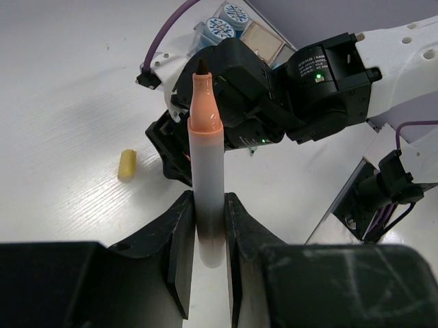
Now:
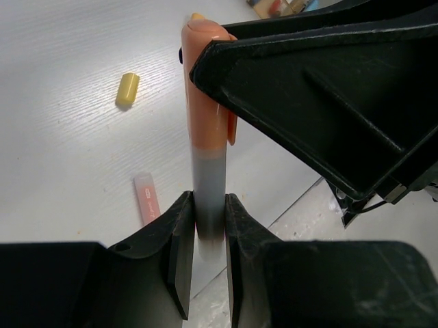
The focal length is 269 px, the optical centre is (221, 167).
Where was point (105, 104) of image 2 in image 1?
[108, 180]
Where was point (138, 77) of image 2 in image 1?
[135, 152]
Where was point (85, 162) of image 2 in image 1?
[95, 235]
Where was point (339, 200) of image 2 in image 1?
[353, 231]
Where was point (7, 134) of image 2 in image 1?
[24, 221]
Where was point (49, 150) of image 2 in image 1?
[61, 229]
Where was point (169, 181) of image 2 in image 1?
hidden
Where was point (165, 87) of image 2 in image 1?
hidden
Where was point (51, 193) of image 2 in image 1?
hidden
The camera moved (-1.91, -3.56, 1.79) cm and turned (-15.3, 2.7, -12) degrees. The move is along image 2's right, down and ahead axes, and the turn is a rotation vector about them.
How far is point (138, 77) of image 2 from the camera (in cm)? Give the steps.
In image 1: (135, 152)
Lens distortion: small
Corrected for the turn = (135, 152) rotated by (15.3, -2.7, 12) degrees = (128, 56)
Parallax in y = 56 - 77 = -21 px
Pixels from centre = 56 - 167 = -111 px
Depth = (focal length * move down - pixels from centre * move ahead) / parallax = (269 * (-3.56) - (-111) * 1.79) / (-21) = (-957.64 - (-198.69)) / (-21) = -758.95 / (-21) = 36.1 cm
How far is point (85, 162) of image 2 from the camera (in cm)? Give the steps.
In image 1: (95, 235)
Lens distortion: small
Corrected for the turn = (95, 235) rotated by (15.3, -2.7, 12) degrees = (78, 134)
Parallax in y = 134 - 162 = -28 px
Pixels from centre = 134 - 167 = -33 px
Depth = (focal length * move down - pixels from centre * move ahead) / parallax = (269 * (-3.56) - (-33) * 1.79) / (-28) = (-957.64 - (-59.07)) / (-28) = -898.57 / (-28) = 32.1 cm
